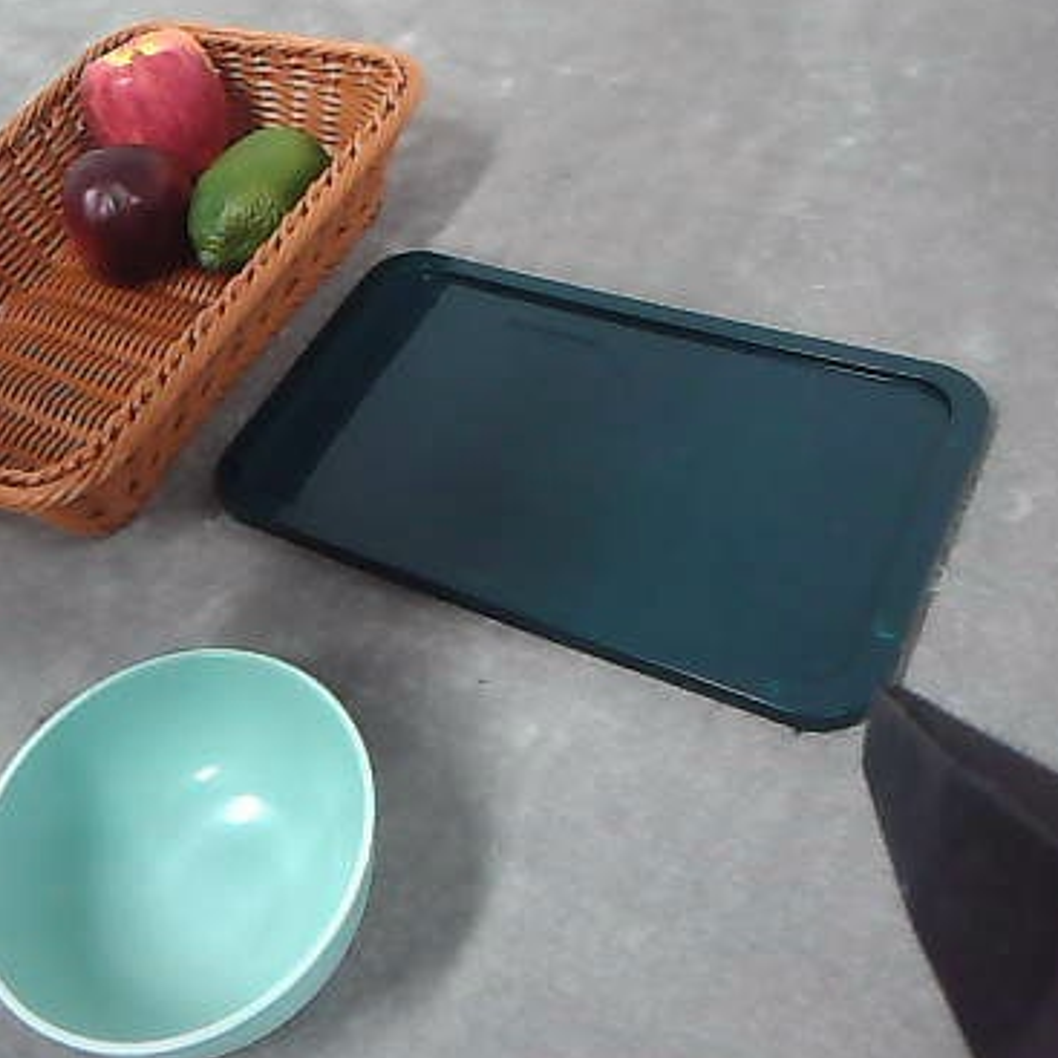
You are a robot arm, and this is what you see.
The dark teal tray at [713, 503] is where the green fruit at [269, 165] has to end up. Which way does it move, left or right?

right

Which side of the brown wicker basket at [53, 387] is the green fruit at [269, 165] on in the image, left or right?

right

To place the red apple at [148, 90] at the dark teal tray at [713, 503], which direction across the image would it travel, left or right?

right

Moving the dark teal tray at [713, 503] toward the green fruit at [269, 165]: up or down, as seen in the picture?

up

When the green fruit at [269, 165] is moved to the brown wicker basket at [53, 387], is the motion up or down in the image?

down

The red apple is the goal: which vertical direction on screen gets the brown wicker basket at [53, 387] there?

up

